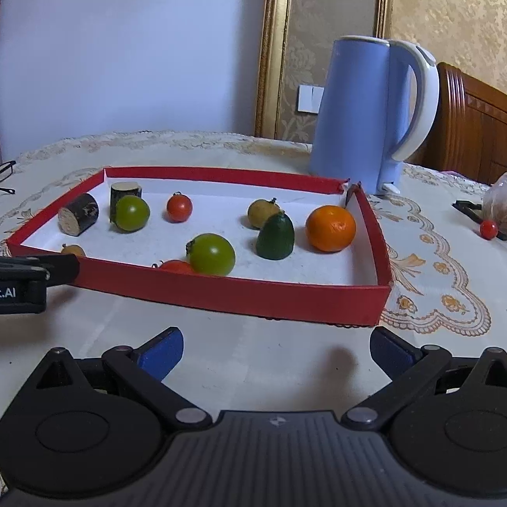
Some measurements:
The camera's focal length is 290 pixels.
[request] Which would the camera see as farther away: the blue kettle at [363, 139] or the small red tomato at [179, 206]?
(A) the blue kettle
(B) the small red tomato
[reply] A
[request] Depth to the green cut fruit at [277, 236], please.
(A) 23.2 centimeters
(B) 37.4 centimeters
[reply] A
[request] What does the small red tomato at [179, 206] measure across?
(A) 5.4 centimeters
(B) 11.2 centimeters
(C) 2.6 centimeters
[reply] C
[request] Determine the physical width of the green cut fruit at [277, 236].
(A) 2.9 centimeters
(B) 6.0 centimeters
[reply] A
